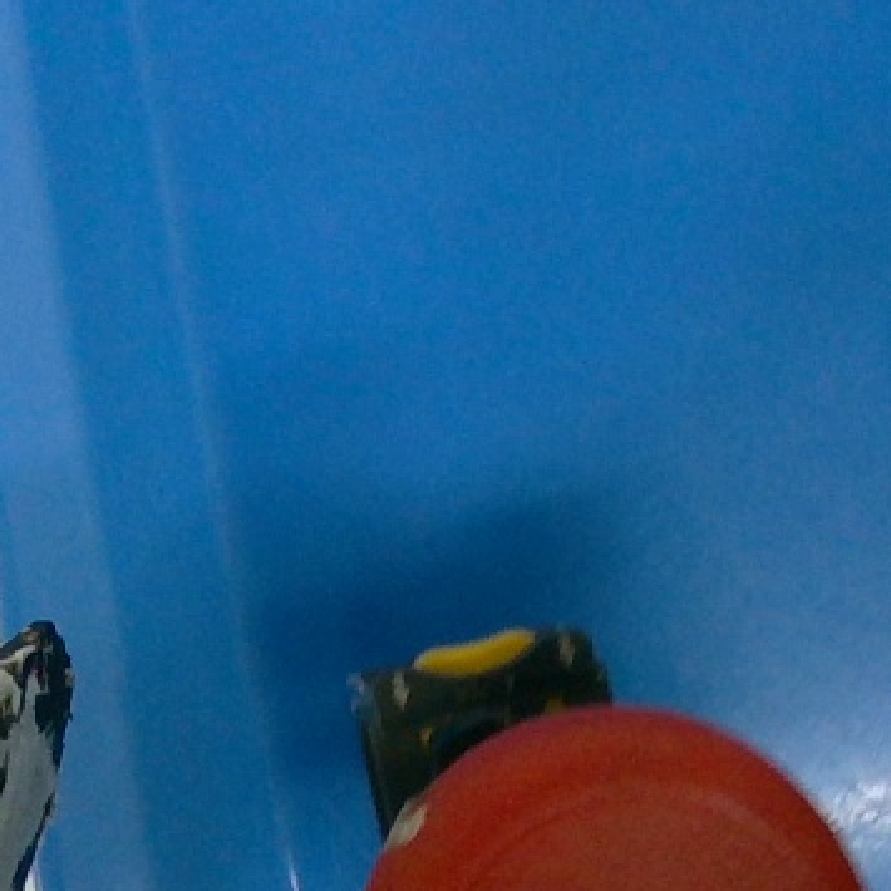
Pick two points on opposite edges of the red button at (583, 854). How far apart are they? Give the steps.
Real span ~ 3.1 cm
Edge pixels: (382, 854), (844, 854)
Apparent span = 844 - 382 = 462 px
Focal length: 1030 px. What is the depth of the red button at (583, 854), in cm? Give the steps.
Distance = focal length * real span / apparent span = 1030 * 3.1 / 462 = 6.9 cm
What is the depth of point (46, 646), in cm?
9.3
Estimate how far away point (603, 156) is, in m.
0.153
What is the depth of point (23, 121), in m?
0.133
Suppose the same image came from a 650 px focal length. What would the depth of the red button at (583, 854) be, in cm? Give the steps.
Distance = focal length * real span / apparent span = 650 * 3.1 / 462 = 4.4 cm
